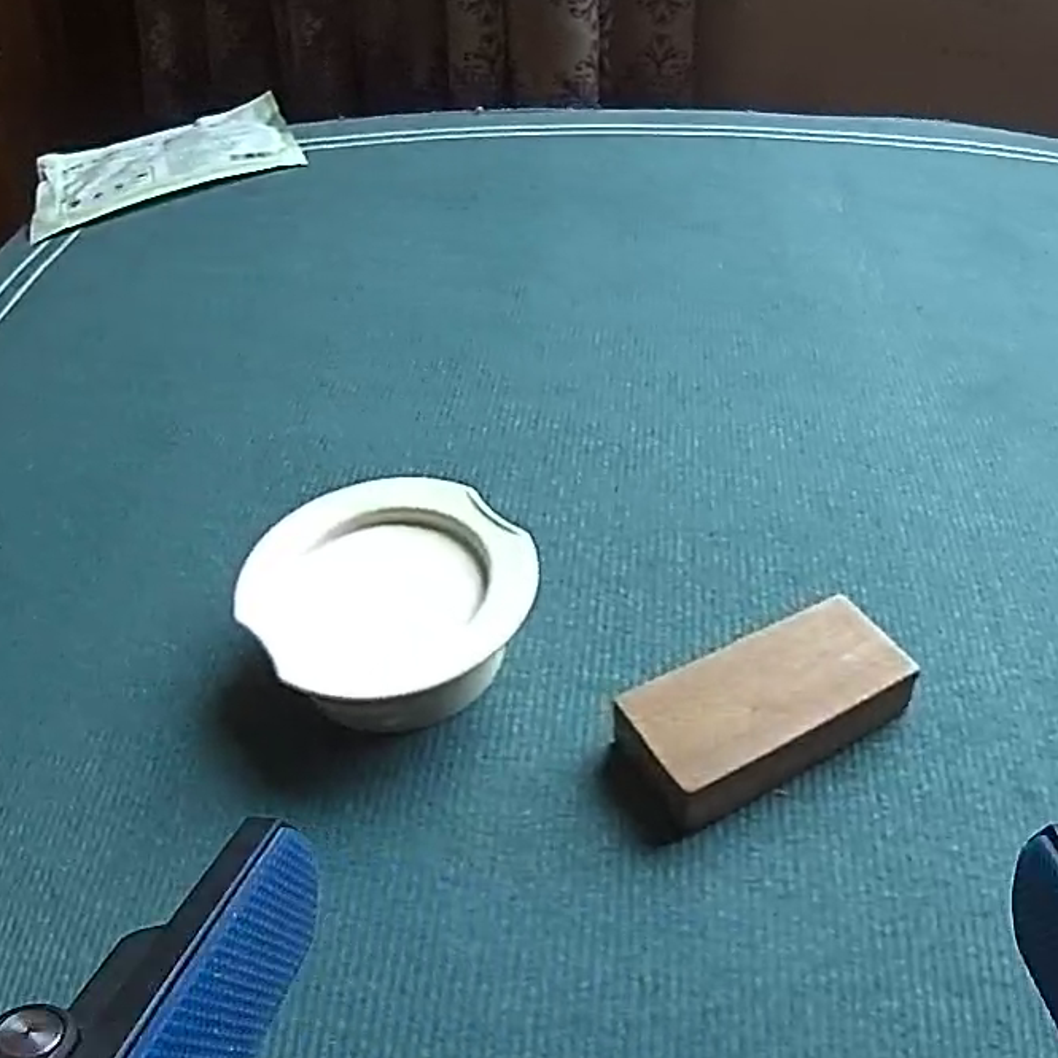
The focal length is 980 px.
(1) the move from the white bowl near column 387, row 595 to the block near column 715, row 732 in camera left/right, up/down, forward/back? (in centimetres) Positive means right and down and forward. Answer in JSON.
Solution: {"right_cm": 6.9, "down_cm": 2.6, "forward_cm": -1.7}
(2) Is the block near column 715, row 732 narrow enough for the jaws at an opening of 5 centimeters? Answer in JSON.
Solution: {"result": true}
